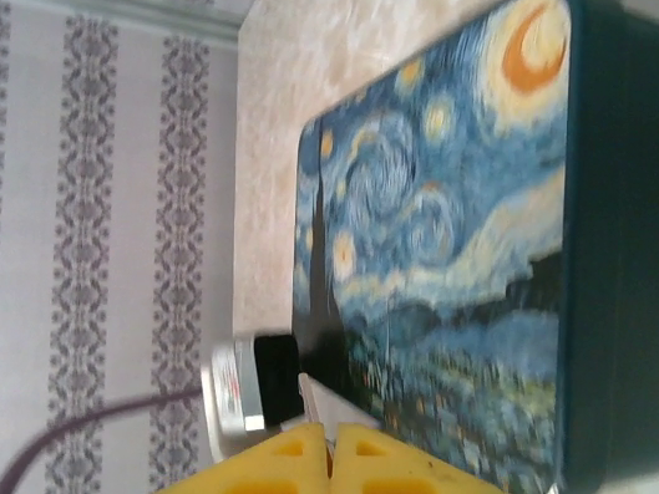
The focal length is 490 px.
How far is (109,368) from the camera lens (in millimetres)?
681

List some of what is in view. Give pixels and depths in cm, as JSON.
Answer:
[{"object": "key", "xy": [314, 400], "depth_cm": 22.1}, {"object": "night-sky tin", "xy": [454, 248], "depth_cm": 13.7}]

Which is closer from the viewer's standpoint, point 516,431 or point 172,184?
point 516,431

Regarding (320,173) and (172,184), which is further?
(172,184)

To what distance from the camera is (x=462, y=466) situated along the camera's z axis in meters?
0.13

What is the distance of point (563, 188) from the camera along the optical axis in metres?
0.10

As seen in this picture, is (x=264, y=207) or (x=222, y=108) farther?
(x=222, y=108)

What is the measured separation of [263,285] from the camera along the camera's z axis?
56.7cm

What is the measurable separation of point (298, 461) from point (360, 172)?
0.14 meters

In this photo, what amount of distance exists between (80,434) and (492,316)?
0.70m

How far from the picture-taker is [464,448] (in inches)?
5.12

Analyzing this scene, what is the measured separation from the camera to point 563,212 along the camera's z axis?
0.10 m

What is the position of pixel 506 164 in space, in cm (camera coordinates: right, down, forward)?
(4.3, -2.0, 12.0)

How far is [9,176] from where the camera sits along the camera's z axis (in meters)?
0.65

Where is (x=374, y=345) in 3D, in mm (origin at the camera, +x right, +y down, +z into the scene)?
(16, 36, 178)

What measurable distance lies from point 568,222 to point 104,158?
0.72 meters

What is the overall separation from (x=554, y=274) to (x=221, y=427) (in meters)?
0.15

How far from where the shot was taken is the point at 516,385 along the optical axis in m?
0.11
